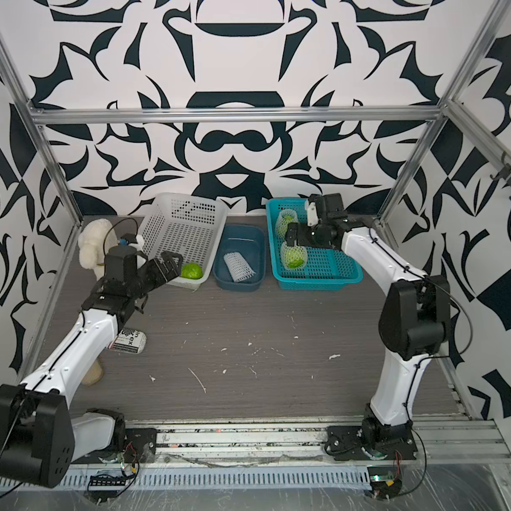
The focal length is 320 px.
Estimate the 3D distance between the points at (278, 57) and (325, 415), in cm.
92.3
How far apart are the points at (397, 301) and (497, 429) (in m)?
0.580
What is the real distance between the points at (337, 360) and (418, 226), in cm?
54.6
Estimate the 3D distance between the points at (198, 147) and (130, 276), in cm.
56.5
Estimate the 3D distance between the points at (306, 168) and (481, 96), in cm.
48.5
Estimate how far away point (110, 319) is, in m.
0.570
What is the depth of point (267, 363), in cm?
88.5
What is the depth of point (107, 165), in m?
1.104
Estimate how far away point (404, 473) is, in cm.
72.0
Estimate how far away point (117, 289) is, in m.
0.646
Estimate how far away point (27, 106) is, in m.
0.912
